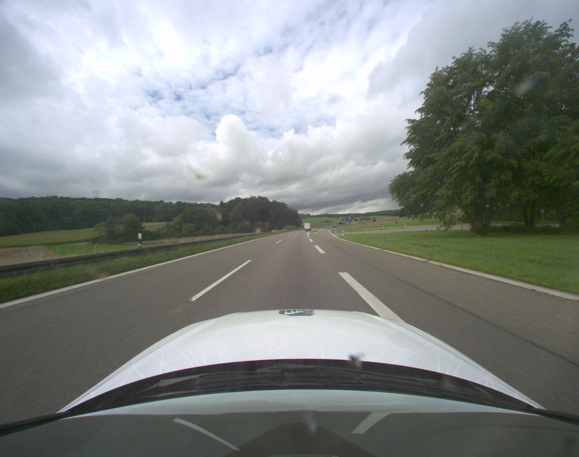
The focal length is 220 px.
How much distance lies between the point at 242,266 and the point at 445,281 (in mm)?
6766

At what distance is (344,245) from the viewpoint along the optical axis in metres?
18.5

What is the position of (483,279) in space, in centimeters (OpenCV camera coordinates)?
(518, 141, 590)

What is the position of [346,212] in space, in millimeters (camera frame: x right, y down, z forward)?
(7353, -1944, 29870)

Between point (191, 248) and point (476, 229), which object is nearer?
point (191, 248)

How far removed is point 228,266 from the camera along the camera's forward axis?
8658 mm

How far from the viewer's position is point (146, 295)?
197 inches

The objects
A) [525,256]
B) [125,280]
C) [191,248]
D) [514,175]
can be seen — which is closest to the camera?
[125,280]

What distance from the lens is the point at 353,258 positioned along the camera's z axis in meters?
10.5

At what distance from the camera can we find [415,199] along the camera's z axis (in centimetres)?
2181

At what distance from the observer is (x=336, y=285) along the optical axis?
5648mm

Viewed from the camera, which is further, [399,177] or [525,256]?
[399,177]

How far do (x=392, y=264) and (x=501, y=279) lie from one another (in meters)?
3.28

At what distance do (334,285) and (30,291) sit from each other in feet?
24.5

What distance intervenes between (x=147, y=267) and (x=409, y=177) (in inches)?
921

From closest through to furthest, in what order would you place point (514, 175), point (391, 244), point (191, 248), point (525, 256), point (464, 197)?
point (525, 256)
point (191, 248)
point (391, 244)
point (464, 197)
point (514, 175)

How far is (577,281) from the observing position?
4.87 metres

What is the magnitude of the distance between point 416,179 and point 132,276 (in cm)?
2244

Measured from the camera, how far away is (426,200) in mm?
20618

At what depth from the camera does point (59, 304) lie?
14.4 ft

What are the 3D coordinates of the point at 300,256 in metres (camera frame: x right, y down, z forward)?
(0.40, 1.56, 11.81)

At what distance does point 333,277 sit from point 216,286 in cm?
334

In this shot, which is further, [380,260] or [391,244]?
[391,244]
